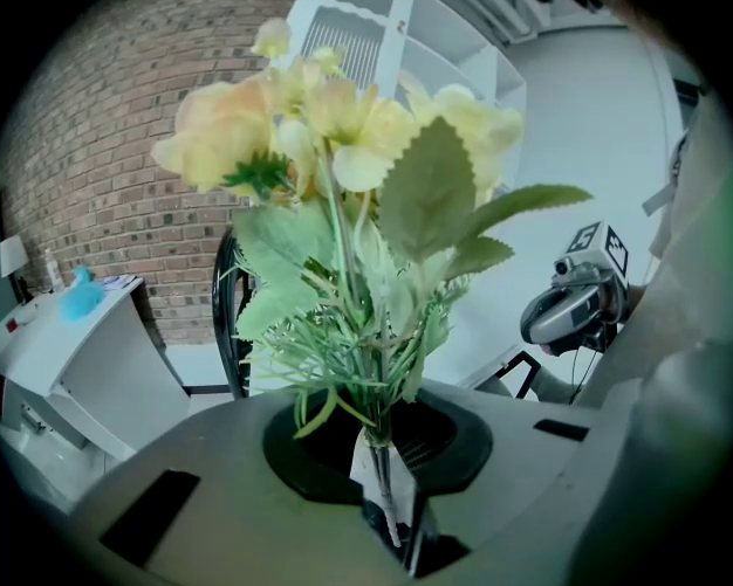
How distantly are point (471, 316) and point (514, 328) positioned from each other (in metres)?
0.192

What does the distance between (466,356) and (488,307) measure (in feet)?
1.298

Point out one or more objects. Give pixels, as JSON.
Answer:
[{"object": "thin stems", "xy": [382, 488]}, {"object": "blooms", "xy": [342, 118]}]

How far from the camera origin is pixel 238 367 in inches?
10.63

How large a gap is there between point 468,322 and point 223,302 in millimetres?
651

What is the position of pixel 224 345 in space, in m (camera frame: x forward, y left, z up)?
(0.232, 0.225, -0.085)

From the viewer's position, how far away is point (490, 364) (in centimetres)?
40.9

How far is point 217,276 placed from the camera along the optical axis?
0.219 metres

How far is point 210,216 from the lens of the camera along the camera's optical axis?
0.479 meters

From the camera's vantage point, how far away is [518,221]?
1.983 feet

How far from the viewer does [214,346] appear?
70.6 centimetres

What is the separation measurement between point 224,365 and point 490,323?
0.762m

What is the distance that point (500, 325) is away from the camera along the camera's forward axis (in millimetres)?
557

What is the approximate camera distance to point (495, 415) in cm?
4.7

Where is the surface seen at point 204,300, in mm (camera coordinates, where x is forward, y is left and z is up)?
(598, 688, -34)
